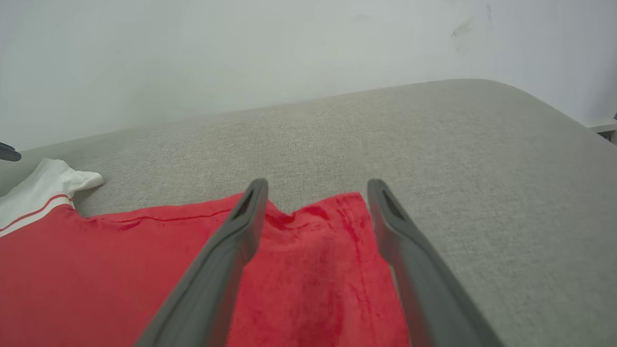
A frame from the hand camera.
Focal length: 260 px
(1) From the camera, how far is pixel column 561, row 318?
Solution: Approximately 12.4 centimetres
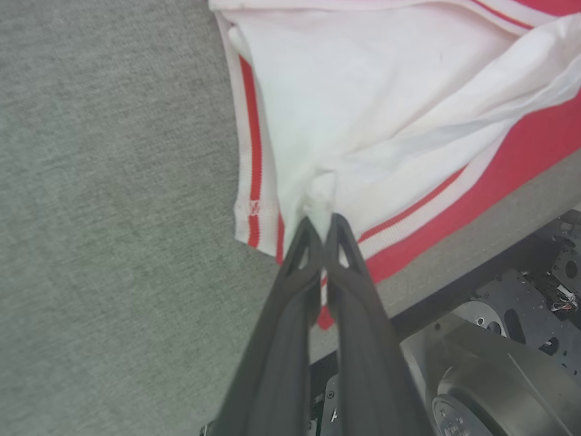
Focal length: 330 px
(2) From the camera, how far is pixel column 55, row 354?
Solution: Approximately 12.3 centimetres
